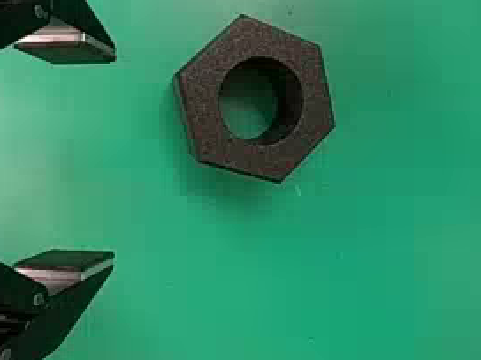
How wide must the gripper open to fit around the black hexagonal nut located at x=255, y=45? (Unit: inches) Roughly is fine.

4 in

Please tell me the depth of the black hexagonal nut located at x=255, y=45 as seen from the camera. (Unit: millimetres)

220 mm

